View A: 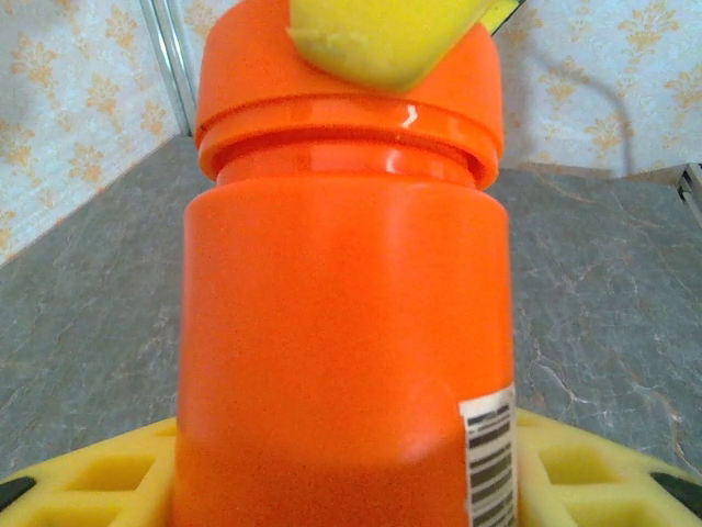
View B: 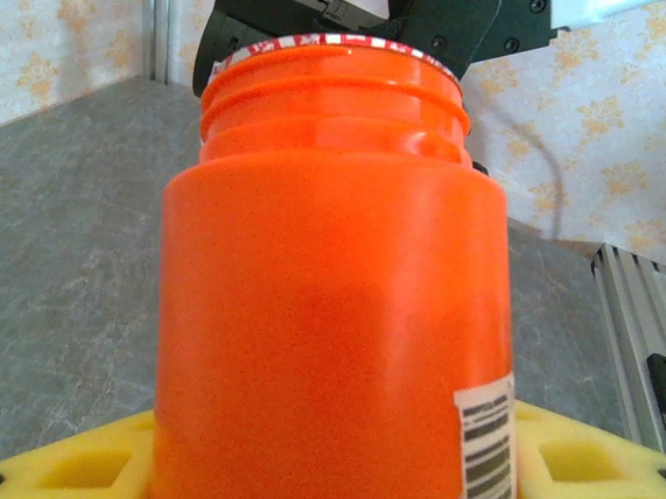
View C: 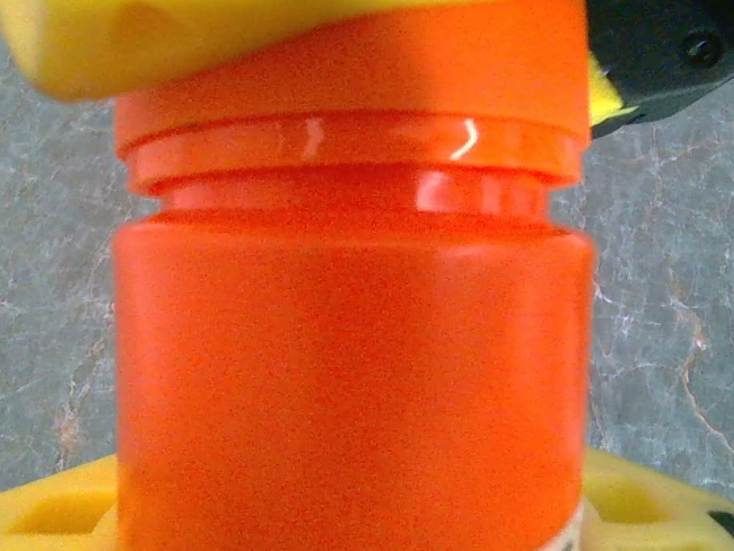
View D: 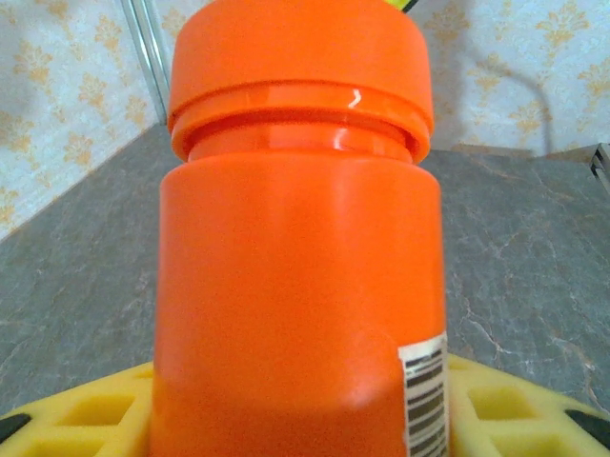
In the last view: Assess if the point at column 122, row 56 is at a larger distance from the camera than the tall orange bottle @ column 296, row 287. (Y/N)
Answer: Y.
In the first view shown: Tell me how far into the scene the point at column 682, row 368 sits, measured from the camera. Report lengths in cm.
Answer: Seen from the camera, the point at column 682, row 368 lies at a depth of 32.8 cm.
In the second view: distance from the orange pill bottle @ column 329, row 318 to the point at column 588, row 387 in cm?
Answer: As the crow flies, the orange pill bottle @ column 329, row 318 to the point at column 588, row 387 is 47.2 cm.
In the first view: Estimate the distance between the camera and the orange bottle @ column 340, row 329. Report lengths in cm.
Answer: The orange bottle @ column 340, row 329 is at a depth of 4.9 cm.
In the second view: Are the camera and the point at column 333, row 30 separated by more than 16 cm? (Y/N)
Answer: Y.
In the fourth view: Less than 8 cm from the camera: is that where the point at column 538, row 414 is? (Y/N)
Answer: Y.
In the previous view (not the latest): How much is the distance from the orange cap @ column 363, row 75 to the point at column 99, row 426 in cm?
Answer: In the real scene, the orange cap @ column 363, row 75 and the point at column 99, row 426 are separated by 26.8 cm, point to point.
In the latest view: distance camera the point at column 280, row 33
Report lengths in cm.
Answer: The distance between the lens and the point at column 280, row 33 is 5.2 cm.
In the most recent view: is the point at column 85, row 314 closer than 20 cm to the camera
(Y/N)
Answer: N.
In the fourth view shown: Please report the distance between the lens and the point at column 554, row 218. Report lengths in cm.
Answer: The distance from the camera to the point at column 554, row 218 comes out to 43.3 cm.
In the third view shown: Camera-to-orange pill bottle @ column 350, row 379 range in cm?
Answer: Seen from the camera, the orange pill bottle @ column 350, row 379 lies at a depth of 4.7 cm.
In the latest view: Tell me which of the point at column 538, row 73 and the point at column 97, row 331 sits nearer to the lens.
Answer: Of the point at column 538, row 73 and the point at column 97, row 331, the lower depth value goes to the point at column 97, row 331.
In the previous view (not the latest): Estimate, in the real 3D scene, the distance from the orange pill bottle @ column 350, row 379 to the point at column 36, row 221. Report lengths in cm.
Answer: The Euclidean distance from the orange pill bottle @ column 350, row 379 to the point at column 36, row 221 measures 32.2 cm.
